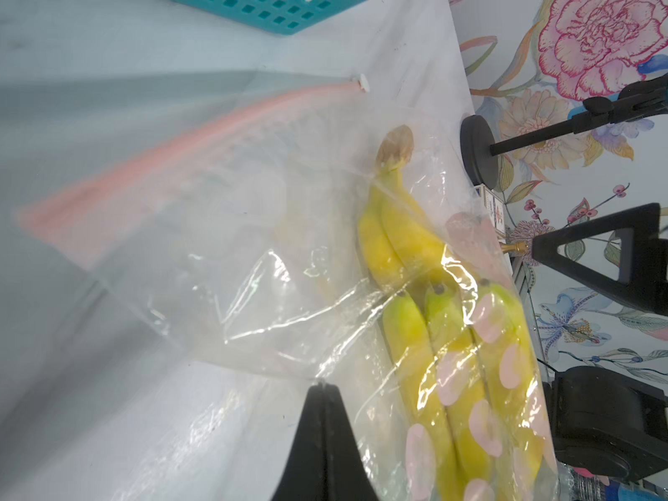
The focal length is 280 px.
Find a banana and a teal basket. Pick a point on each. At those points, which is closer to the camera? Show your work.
Banana: pixel (409, 350), depth ≈ 19.2 cm
Teal basket: pixel (279, 16), depth ≈ 16.2 cm
Depths: 16.2 < 19.2
Closer: teal basket
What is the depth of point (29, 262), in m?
0.098
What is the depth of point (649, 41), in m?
0.379
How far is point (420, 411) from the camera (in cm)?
18.8
